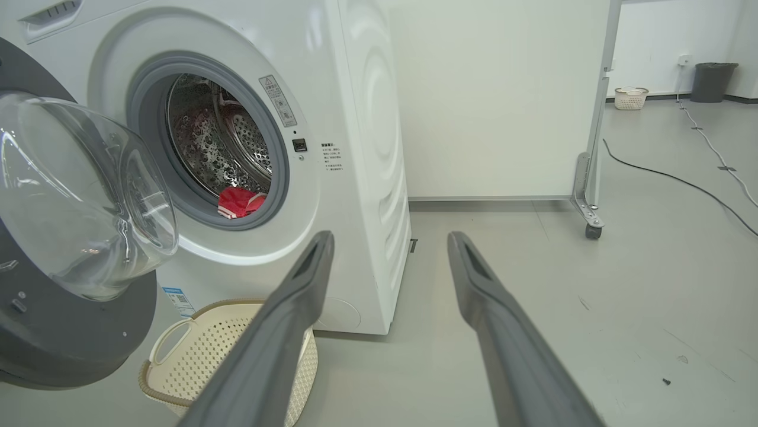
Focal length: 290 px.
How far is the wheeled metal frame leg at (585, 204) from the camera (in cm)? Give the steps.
Real size ≈ 25.9 cm
Endpoints: (577, 160), (592, 238)
Apparent size = √((592 − 577)² + (238 − 160)²) = 79 px
Distance = focal length × real size ÷ apparent size = 290 × 25.9 ÷ 79 = 95.1 cm
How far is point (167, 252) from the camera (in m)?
0.421
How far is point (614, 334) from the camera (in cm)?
61.7
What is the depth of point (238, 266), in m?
0.635
